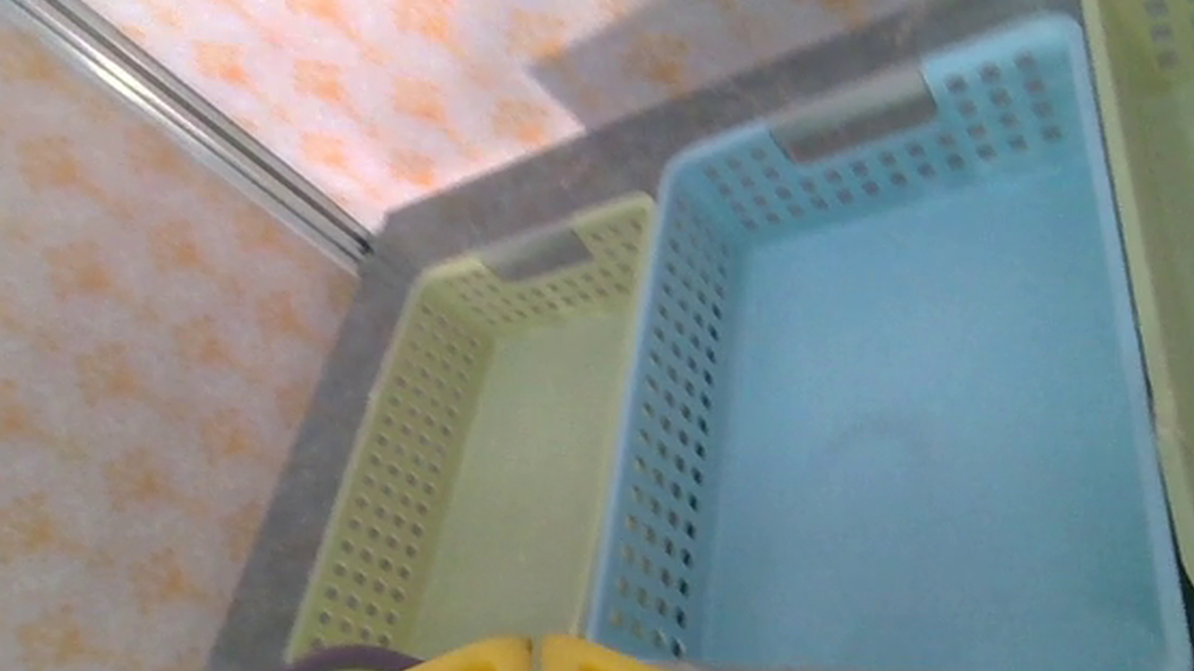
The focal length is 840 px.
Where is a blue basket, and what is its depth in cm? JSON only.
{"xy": [888, 496], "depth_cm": 38.8}
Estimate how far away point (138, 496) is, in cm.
73.8
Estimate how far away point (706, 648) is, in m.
0.41
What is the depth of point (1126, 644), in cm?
30.2
